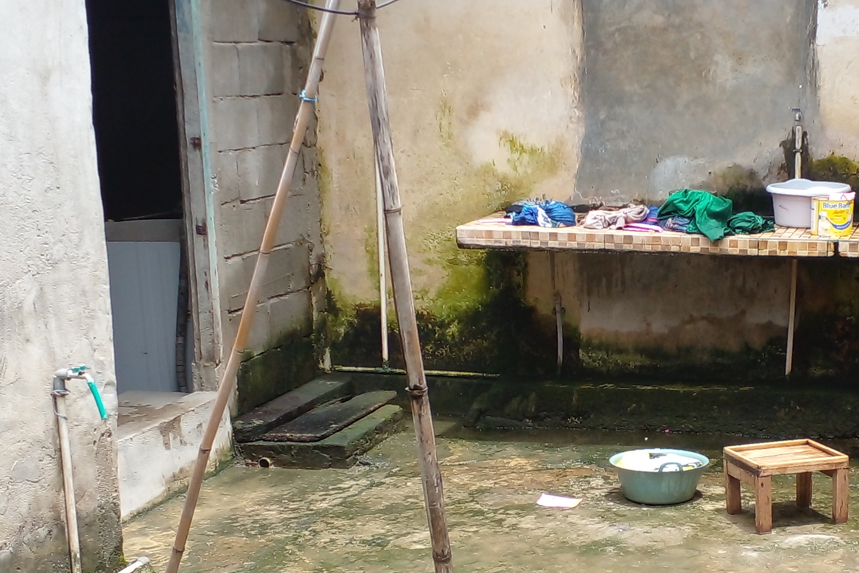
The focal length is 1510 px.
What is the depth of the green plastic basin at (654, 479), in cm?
551.0
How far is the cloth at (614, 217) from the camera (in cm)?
579.1
